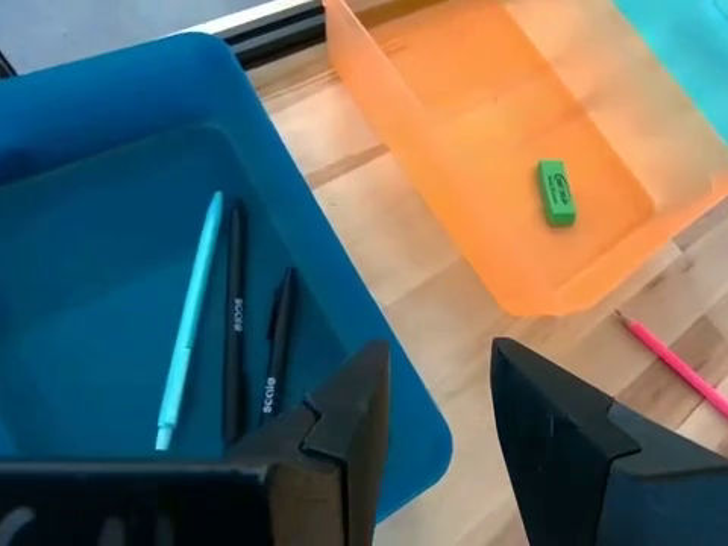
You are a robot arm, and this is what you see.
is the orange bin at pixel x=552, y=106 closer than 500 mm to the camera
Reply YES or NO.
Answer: YES
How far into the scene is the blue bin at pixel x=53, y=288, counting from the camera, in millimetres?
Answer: 276 mm
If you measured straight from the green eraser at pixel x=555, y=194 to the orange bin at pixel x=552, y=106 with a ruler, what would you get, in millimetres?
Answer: 85 mm
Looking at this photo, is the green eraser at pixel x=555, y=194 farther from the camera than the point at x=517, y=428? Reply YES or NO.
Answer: YES
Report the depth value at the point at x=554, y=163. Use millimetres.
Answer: 353 mm
